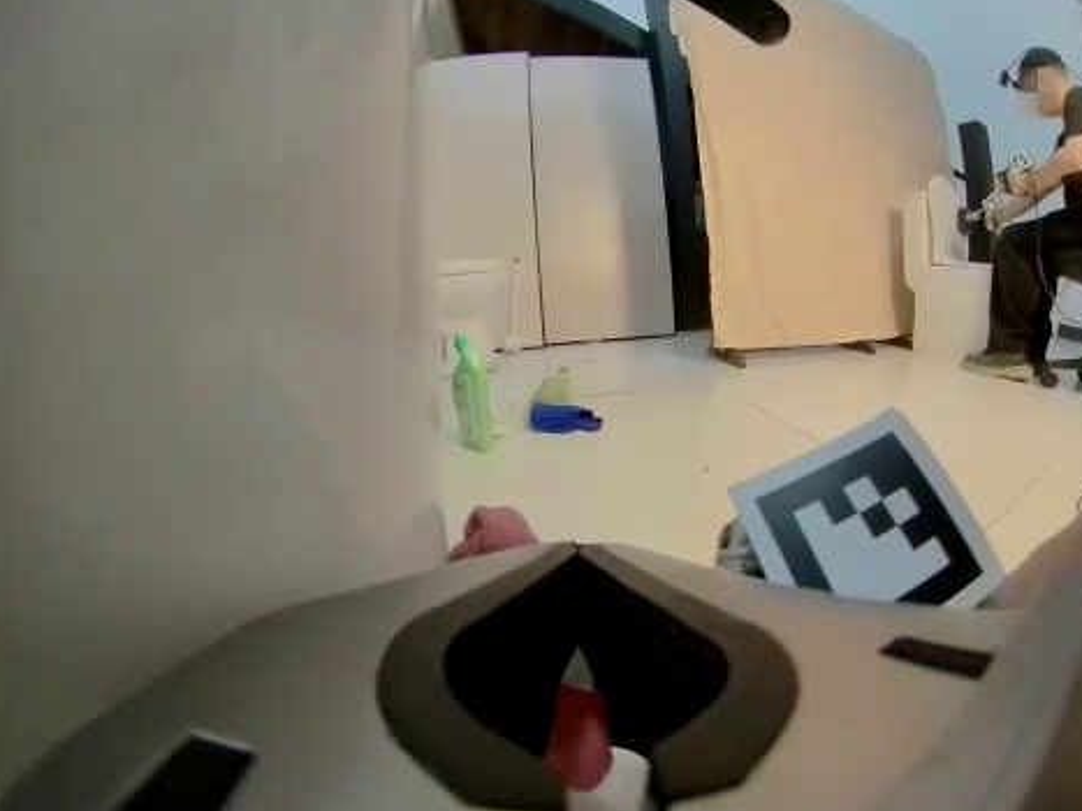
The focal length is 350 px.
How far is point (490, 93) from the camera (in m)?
1.578
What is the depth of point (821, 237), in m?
1.216
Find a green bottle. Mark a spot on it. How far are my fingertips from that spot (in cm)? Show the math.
Where the fingertips would meet: at (584, 539), depth ≈ 11.0 cm
Green bottle: at (473, 385), depth ≈ 62.2 cm
Ahead = object depth - fingertip depth = 62.2 - 11.0 = 51.2 cm
Right of the fingertips ≈ -16.5 cm
Down from the fingertips ≈ -4.2 cm
Straight-line distance = √(ahead² + right² + down²) = √(51.2² + (-16.5)² + (-4.2)²) = 54.0 cm
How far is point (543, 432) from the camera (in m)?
0.771
